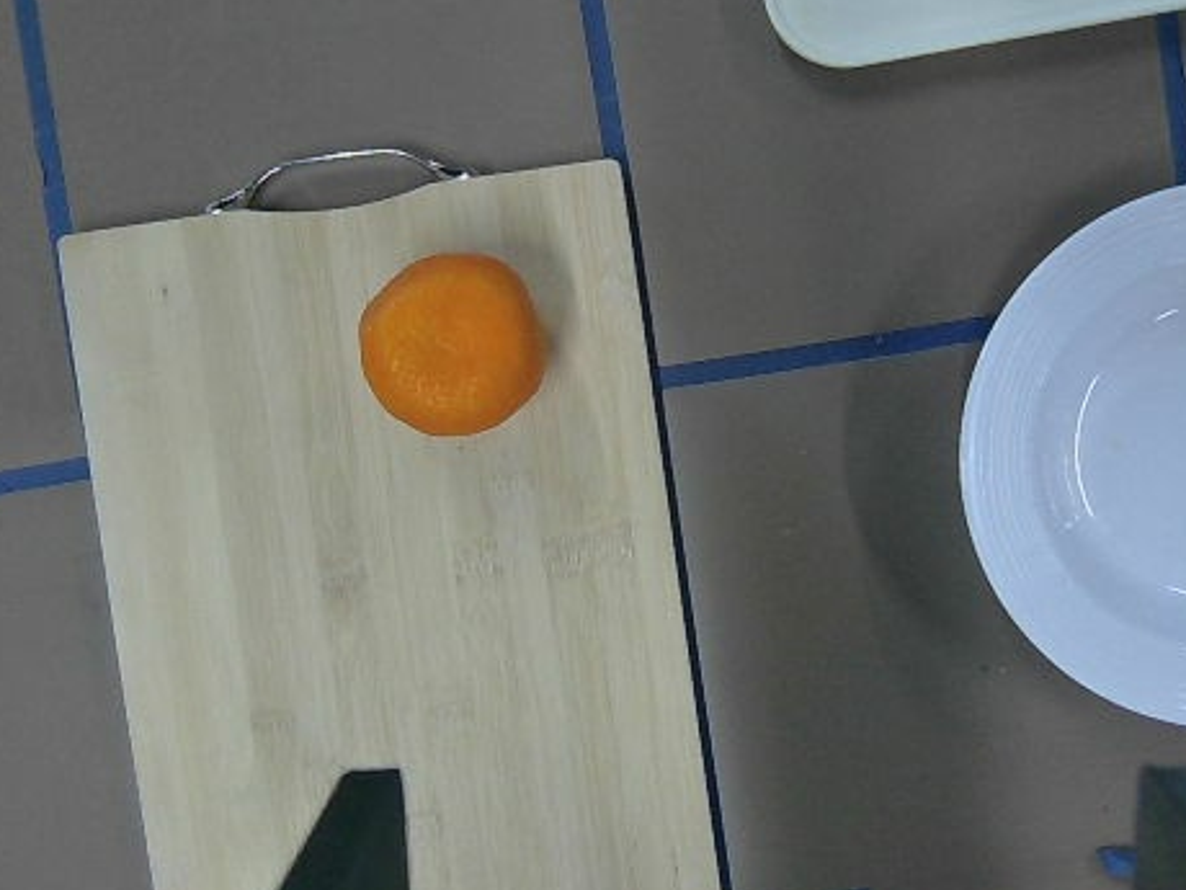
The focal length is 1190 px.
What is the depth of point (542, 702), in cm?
52.1
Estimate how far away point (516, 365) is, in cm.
45.5
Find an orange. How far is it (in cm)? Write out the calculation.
Pixel: (455, 346)
Edges: (417, 260), (484, 428)
Apparent size = √((484 - 417)² + (428 - 260)²) = 181 px
Physical size ≈ 7.0 cm
Depth = focal length × physical size / apparent size = 1190 × 7.0 / 181 = 46.0 cm
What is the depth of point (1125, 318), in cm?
50.0
